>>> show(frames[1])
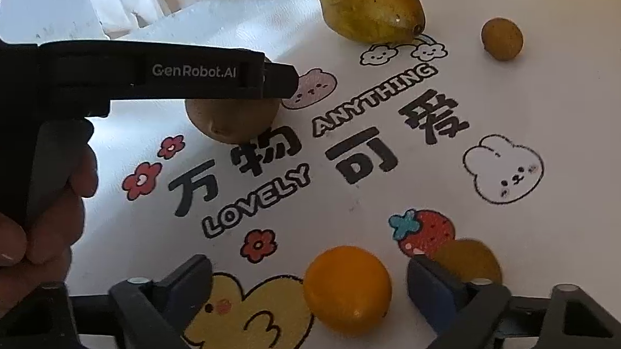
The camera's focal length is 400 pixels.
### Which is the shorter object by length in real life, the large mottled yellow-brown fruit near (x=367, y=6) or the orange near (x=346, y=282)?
the orange

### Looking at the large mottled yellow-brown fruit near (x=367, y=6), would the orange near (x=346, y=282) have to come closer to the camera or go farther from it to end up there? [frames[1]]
farther

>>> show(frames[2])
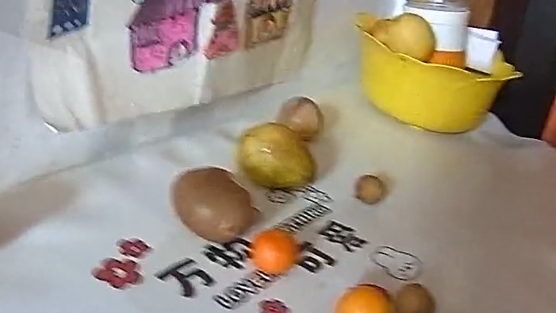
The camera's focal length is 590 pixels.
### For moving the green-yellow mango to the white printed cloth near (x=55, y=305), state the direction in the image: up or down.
down

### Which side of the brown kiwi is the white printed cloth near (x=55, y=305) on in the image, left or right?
left

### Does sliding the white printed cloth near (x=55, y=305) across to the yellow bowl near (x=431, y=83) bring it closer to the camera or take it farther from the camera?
farther

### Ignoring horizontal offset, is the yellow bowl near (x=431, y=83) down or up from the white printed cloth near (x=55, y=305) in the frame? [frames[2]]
up

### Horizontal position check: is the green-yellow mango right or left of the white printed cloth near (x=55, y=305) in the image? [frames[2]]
right

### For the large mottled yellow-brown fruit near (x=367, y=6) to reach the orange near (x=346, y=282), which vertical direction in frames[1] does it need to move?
down

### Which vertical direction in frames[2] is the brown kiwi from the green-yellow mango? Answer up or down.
down

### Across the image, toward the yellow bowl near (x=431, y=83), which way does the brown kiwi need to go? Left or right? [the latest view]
right

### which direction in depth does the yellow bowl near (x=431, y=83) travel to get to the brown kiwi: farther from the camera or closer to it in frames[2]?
closer

